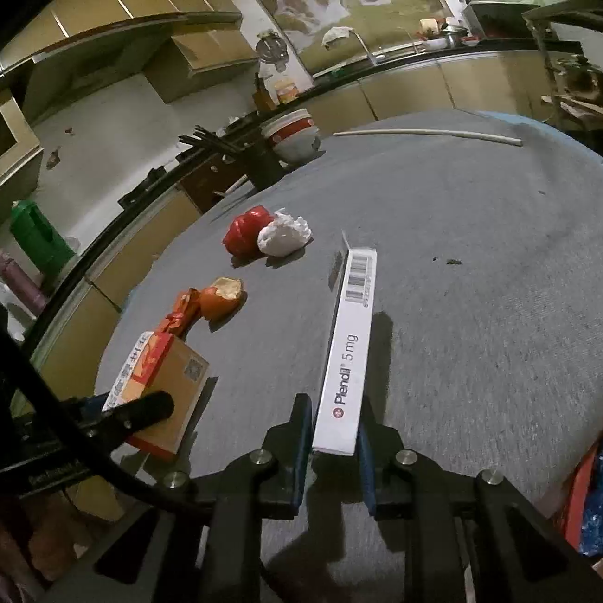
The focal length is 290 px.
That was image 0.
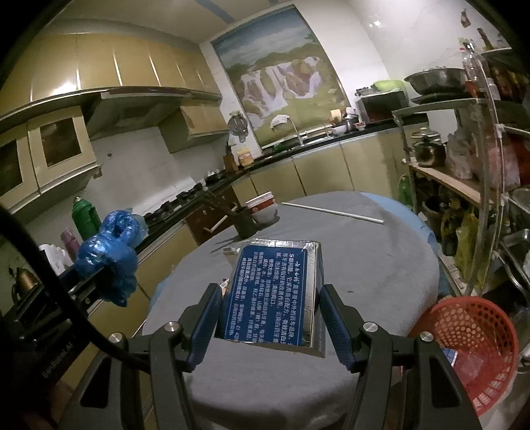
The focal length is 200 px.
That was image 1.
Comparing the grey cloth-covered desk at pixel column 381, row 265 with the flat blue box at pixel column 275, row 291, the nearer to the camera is the flat blue box.
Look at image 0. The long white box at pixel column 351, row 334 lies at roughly 11.3 cm from the camera.
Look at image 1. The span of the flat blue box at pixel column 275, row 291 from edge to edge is 5.0 cm.
